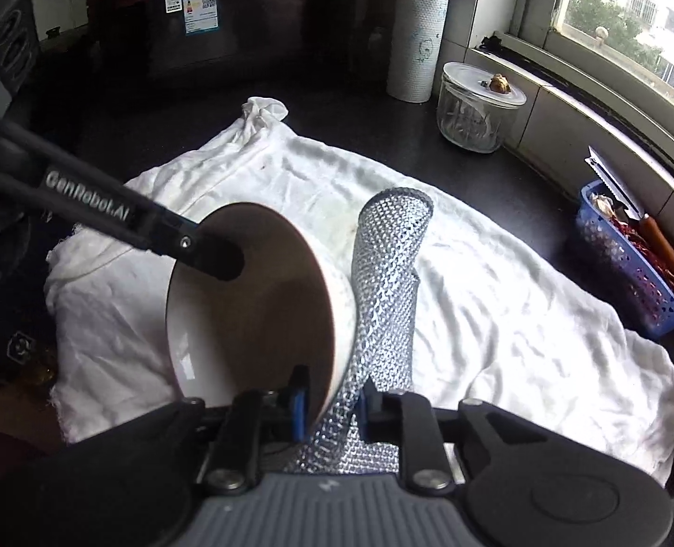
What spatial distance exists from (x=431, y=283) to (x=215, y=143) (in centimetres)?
26.2

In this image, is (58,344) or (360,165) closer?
(58,344)

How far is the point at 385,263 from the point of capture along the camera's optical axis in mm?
147

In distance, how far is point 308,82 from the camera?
48.4 centimetres

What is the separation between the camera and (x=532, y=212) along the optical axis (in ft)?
1.050

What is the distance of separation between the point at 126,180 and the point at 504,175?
41.1 cm

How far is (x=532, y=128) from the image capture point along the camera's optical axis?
36.5cm

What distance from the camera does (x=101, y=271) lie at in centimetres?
23.4

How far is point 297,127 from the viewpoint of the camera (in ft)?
1.263

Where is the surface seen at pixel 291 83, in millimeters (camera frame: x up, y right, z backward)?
(291, -68, -479)

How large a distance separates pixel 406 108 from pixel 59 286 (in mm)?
463

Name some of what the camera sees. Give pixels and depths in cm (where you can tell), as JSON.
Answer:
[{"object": "paper towel roll", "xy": [417, 44], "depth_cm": 39.6}, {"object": "white cloth", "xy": [495, 290], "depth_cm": 24.5}, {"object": "lidded glass jar", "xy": [476, 105]}, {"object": "silver mesh scouring cloth", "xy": [386, 280]}, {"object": "blue basket", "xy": [637, 256]}, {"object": "bowl", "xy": [254, 308], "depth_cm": 16.2}]

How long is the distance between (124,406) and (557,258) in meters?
0.359

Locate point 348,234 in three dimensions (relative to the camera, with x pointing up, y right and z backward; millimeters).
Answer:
(31, 9, -273)

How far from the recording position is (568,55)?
0.339 m

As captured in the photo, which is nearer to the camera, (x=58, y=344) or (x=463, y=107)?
(x=58, y=344)

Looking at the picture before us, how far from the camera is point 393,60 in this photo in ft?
1.430

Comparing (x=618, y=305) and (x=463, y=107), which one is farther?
(x=463, y=107)
